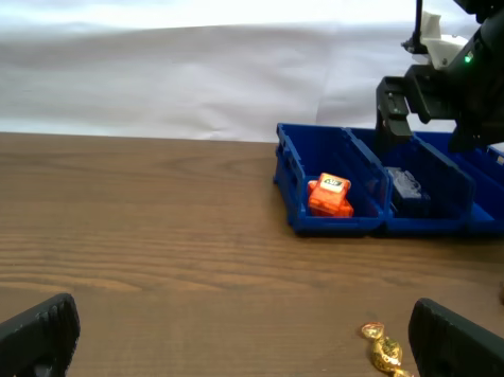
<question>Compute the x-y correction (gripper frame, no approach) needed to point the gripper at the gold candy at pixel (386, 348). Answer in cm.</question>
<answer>Move the gripper 11.2 cm right and 16.0 cm down.</answer>
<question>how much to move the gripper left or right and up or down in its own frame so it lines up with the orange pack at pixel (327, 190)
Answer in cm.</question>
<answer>It's 8.7 cm right and 10.6 cm down.</answer>
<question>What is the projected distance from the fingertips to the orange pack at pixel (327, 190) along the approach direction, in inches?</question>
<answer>Estimated 11.8 in.</answer>
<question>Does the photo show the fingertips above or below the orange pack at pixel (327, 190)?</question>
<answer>The fingertips appear below the orange pack at pixel (327, 190) in the photo.</answer>
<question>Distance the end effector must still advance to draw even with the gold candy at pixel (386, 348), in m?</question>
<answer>About 0.124 m.</answer>
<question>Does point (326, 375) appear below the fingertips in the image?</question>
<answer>Yes.</answer>
